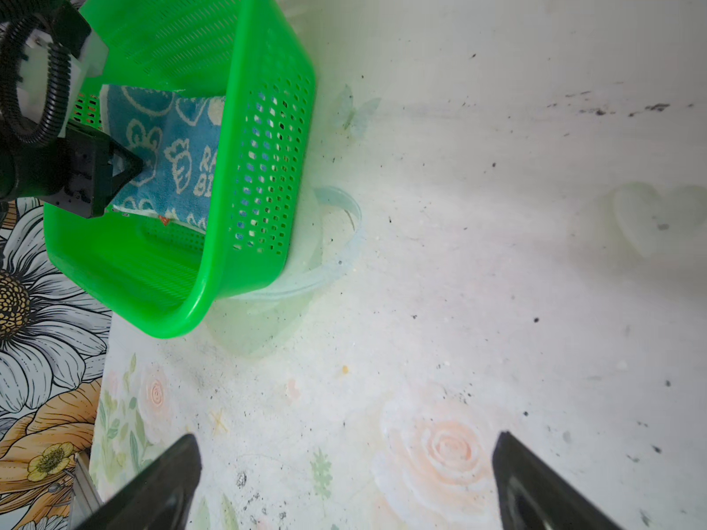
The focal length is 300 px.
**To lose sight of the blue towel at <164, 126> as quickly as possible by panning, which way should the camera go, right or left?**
Right

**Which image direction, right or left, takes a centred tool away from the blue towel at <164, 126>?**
Right

